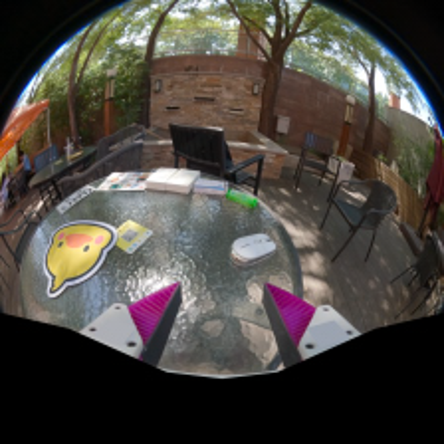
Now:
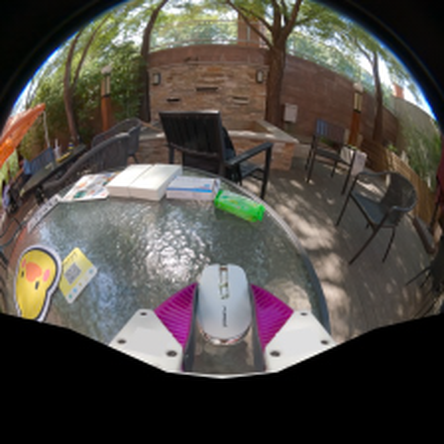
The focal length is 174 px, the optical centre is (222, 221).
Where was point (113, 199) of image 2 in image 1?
[150, 191]
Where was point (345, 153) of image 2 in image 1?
[333, 164]
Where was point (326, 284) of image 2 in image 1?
[309, 277]
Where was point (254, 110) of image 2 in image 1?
[249, 121]
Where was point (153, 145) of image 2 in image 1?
[154, 151]
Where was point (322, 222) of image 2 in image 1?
[307, 226]
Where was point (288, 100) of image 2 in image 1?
[281, 112]
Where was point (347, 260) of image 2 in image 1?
[330, 258]
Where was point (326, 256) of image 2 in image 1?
[310, 254]
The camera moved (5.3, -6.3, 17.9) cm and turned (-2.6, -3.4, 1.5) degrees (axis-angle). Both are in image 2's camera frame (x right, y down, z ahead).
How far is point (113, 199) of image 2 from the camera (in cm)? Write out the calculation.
Match in image 1: (150, 191)
Lens distortion: too large to triangulate
Depth ≈ 33.9 cm
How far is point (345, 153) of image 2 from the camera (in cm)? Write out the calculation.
Match in image 1: (333, 164)
Lens distortion: too large to triangulate
Depth ≈ 213.3 cm
